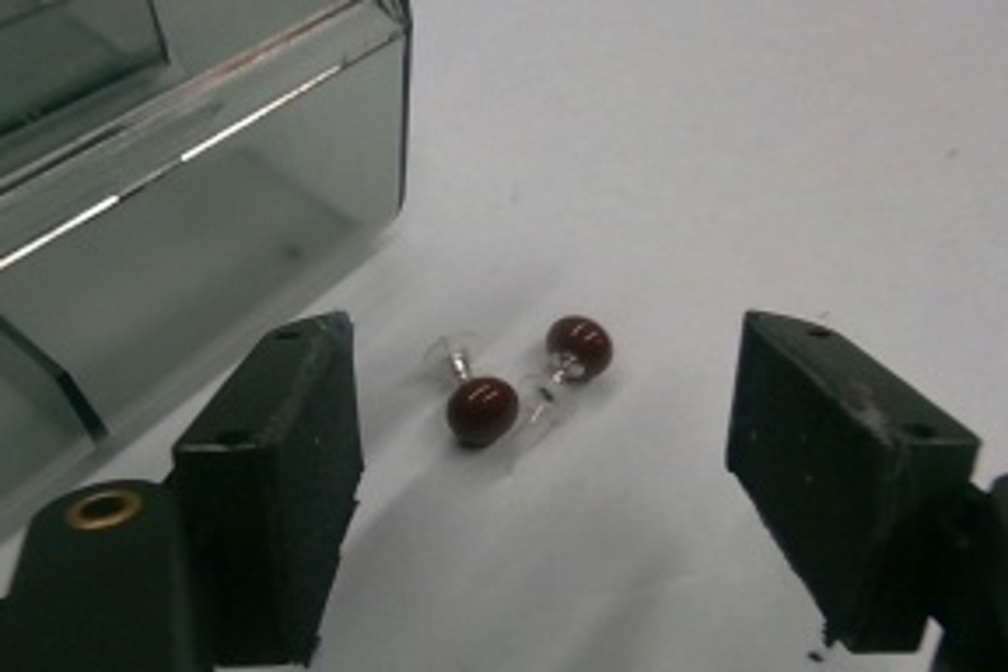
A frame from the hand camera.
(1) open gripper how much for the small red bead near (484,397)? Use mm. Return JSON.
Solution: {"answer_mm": 10}
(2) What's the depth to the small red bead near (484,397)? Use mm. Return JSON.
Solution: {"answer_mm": 116}
